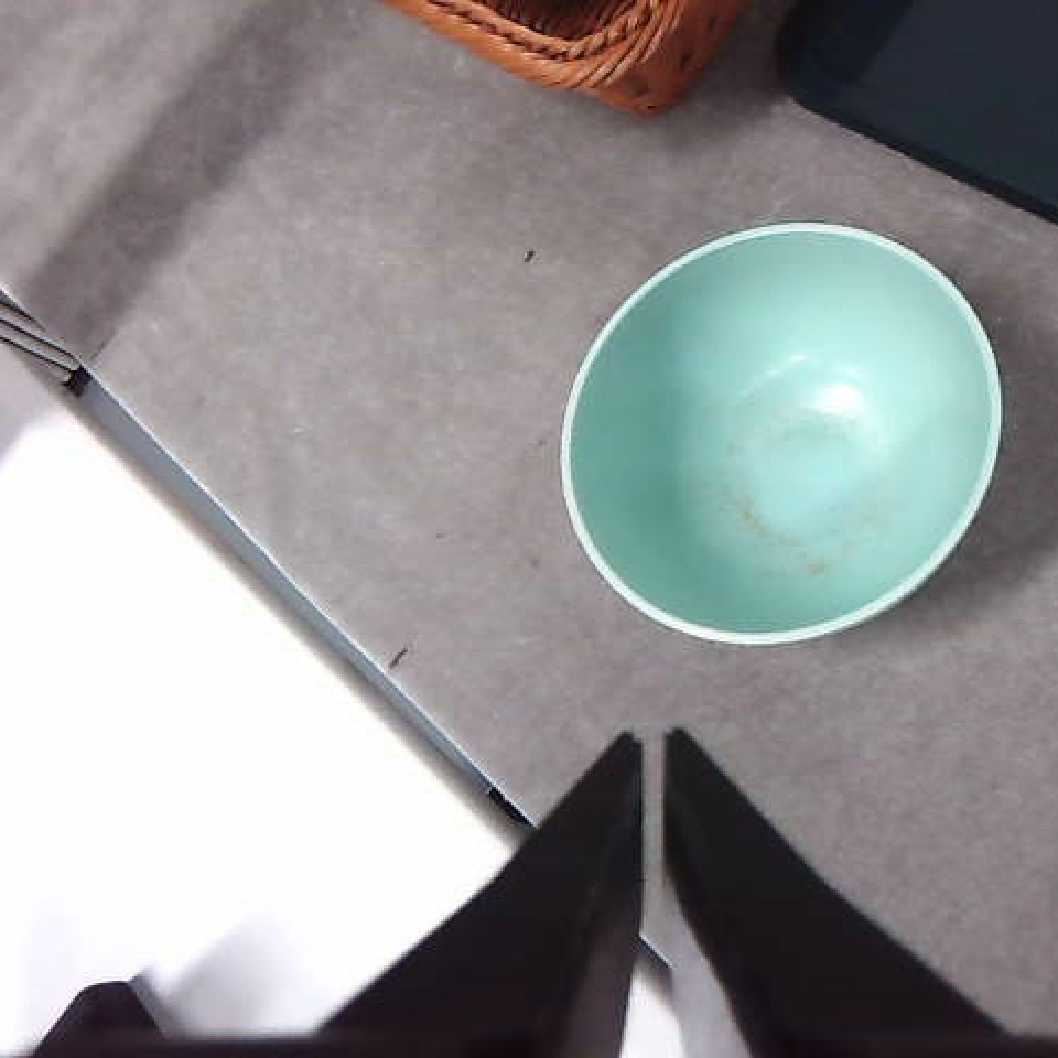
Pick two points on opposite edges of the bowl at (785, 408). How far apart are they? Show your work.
True size: about 12.1 cm
Edge pixels: (563, 433), (999, 433)
Apparent size = 999 - 563 = 436 px
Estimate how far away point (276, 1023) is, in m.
0.324
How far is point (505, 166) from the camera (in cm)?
39.5
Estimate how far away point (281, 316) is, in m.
0.414
